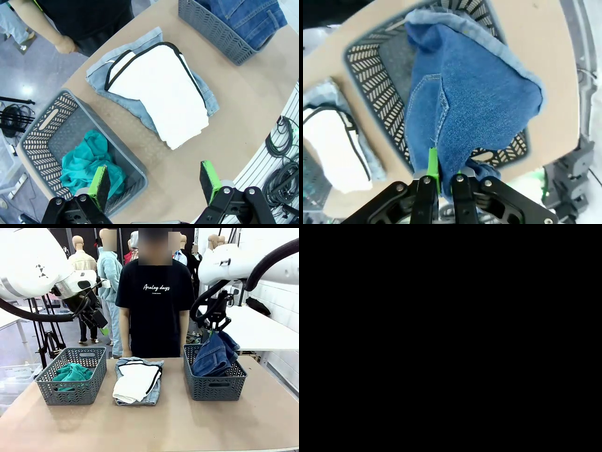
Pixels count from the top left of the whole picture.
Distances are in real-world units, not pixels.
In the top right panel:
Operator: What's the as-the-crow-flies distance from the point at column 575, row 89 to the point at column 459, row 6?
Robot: 358 millimetres
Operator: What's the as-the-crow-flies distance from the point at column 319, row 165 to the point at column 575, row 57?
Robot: 1864 millimetres
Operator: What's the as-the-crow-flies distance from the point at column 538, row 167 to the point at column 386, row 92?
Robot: 491 millimetres
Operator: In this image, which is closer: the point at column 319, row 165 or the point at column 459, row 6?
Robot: the point at column 459, row 6
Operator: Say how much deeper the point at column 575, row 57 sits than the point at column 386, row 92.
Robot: 868 millimetres
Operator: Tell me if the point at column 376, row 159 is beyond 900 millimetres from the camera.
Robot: no
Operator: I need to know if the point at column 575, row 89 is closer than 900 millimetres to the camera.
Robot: yes
